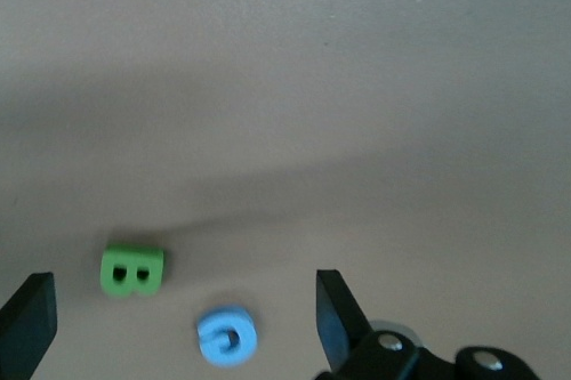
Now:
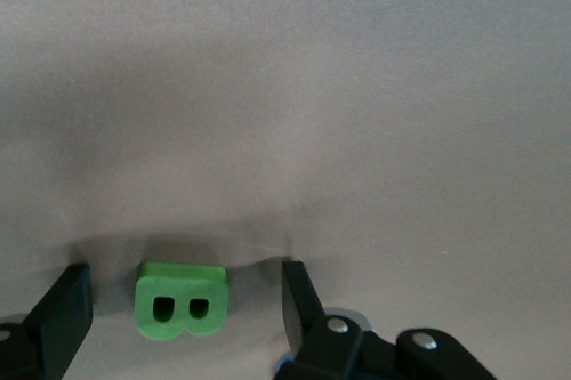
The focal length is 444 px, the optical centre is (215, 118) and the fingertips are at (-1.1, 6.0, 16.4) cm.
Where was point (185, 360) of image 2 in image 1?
[134, 311]
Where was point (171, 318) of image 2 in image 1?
[125, 282]
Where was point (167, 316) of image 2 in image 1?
[122, 280]
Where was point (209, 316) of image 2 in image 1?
[149, 282]
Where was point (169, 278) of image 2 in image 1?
[124, 253]
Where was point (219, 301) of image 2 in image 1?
[156, 271]
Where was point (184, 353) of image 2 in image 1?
[133, 307]
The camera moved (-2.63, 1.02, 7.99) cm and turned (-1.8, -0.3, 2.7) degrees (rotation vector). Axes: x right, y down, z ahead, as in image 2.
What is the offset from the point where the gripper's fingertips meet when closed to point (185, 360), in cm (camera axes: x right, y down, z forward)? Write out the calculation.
In image 1: (134, 311)
Lens distortion: small
Without the rotation = (134, 311) rotated by (1.8, 0.3, -2.7) degrees = (146, 298)
Parallax in y = 298 - 360 = -62 px
Pixels from centre = 298 - 118 = 180 px
Depth = (focal length * move down - pixels from centre * move ahead) / parallax = (444 * 1.02 - 180 * 7.99) / (-62) = (452.88 - 1438.2) / (-62) = -985.32 / (-62) = 15.9 cm
Right of the camera = (x - centre x) * depth / focal length = (185 - 215) * 15.9 / 444 = -1.1 cm
Down from the camera = (y - centre y) * depth / focal length = (360 - 118) * 15.9 / 444 = 8.7 cm
From the fingertips = (right, down, depth) - fingertips = (-1.1, 8.7, 15.9) - (-1.1, 6.0, 16.4) = (0.0, 2.7, -0.5) cm
Would closing now pinch that exact spot? no
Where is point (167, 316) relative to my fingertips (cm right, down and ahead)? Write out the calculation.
In image 1: (122, 280)
Lens distortion: small
Without the rotation = (122, 280) rotated by (1.8, 0.3, -2.7) degrees = (133, 268)
Parallax in y = 268 - 316 = -48 px
Pixels from centre = 268 - 118 = 150 px
Depth = (focal length * move down - pixels from centre * move ahead) / parallax = (444 * 1.02 - 150 * 7.99) / (-48) = (452.88 - 1198.5) / (-48) = -745.62 / (-48) = 15.5 cm
Right of the camera = (x - centre x) * depth / focal length = (167 - 215) * 15.5 / 444 = -1.7 cm
Down from the camera = (y - centre y) * depth / focal length = (316 - 118) * 15.5 / 444 = 6.9 cm
From the fingertips = (right, down, depth) - fingertips = (-1.7, 6.9, 15.5) - (-1.1, 6.0, 16.4) = (-0.6, 0.9, -0.9) cm
Would closing now pinch that exact spot? yes
